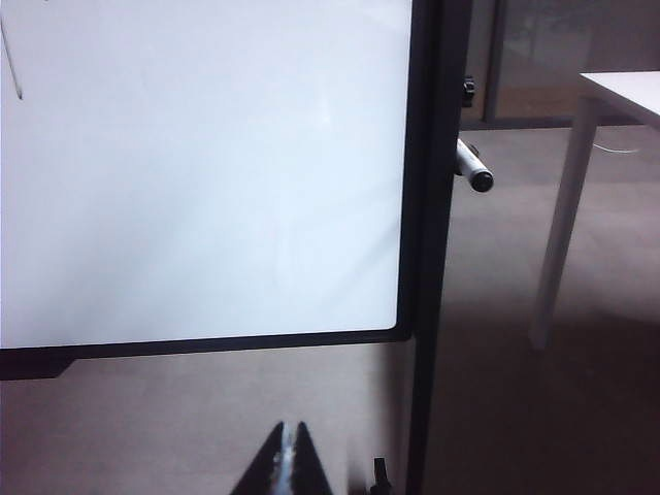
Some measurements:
### How far left/right must the TCP travel to sit in line with the marker pen at pixel 472,164?
108 millimetres right

### to reach the whiteboard at pixel 205,185 do the jaws go right?
No

### Forward gap along the approach axis between gripper tips and the marker pen at pixel 472,164?
280 millimetres

### Robot, how far forward along the tool axis is the whiteboard at pixel 205,185 from your fingertips?
275 millimetres

